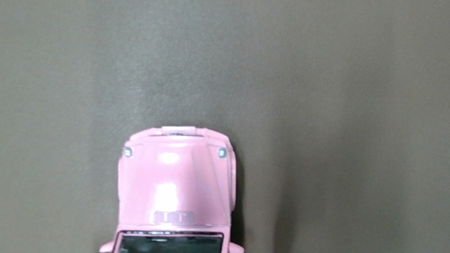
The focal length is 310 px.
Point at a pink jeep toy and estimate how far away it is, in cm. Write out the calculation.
Location: (170, 250)
Edge pixels: (114, 236), (229, 236)
Apparent span = 229 − 114 = 115 px
Real span ≈ 4.8 cm
Distance = focal length × real span ÷ apparent span = 310 × 4.8 ÷ 115 = 12.9 cm
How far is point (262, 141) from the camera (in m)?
0.155
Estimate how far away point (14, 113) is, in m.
0.156
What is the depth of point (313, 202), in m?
0.157
